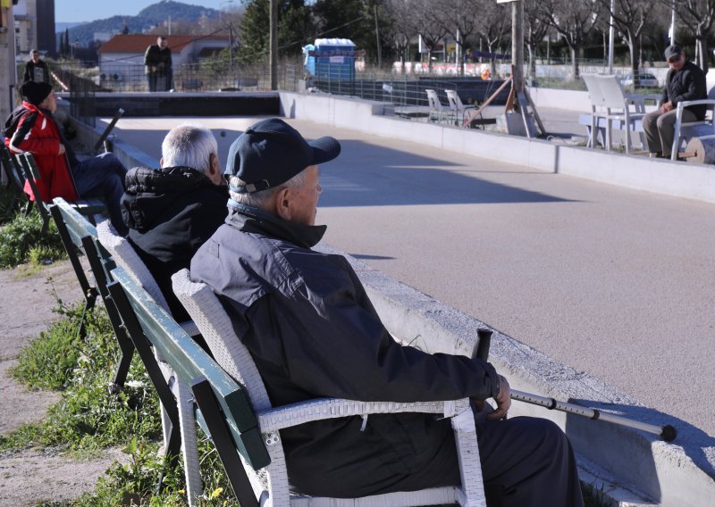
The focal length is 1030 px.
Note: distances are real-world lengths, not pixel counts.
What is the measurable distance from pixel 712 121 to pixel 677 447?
943cm

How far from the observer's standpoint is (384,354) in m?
2.69

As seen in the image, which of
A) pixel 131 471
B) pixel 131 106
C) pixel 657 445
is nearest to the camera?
pixel 657 445

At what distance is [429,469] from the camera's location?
2.83 metres

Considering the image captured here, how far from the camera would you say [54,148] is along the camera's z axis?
862 centimetres

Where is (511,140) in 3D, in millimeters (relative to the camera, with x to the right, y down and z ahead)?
(2071, -1519, 13836)

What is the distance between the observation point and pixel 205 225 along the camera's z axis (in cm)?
450

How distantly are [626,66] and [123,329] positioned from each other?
6605 cm

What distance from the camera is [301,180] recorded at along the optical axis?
9.73 feet

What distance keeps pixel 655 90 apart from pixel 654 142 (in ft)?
101

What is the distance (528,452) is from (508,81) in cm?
1701

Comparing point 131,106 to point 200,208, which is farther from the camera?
point 131,106

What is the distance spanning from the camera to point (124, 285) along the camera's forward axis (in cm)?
375

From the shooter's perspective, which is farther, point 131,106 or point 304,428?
point 131,106

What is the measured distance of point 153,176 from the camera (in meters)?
4.62

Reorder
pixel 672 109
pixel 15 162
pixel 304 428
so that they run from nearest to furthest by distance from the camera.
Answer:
pixel 304 428 < pixel 15 162 < pixel 672 109

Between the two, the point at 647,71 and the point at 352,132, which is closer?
the point at 352,132

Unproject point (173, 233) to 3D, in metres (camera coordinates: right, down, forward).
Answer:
(-0.80, -0.09, 4.50)

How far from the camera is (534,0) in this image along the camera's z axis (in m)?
61.8

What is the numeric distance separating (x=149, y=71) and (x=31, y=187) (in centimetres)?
2308

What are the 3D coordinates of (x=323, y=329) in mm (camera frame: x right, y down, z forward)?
(-88, 195, 2635)

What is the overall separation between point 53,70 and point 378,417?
35.2 m

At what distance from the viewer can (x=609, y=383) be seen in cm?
454
